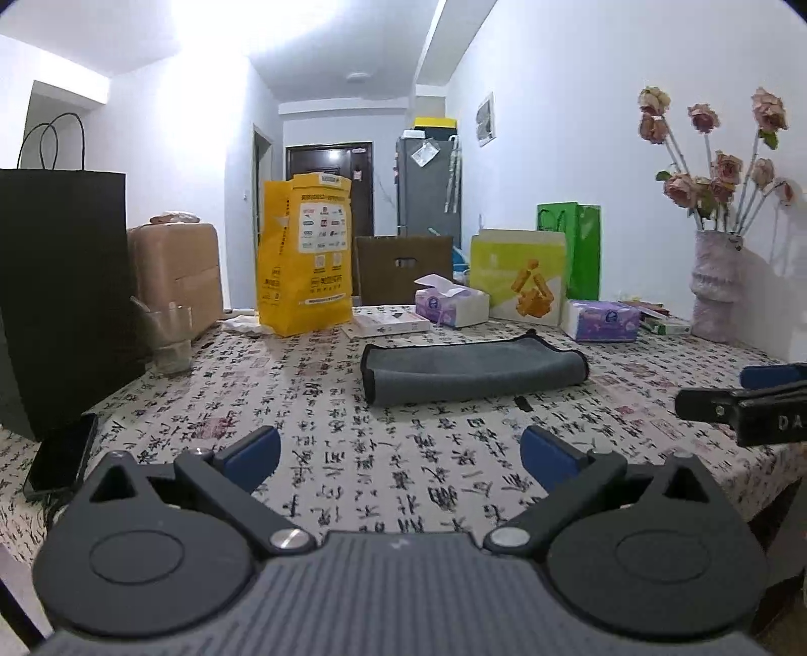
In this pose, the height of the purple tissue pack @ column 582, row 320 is 6.4cm.
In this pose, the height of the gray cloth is 3.5cm.
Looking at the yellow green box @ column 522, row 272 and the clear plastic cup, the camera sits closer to the clear plastic cup.
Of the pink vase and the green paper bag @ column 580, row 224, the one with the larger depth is the green paper bag.
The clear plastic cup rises 9.2cm from the table.
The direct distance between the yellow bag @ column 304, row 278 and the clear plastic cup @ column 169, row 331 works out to 27.1cm.
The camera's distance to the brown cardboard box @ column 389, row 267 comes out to 146.8cm.
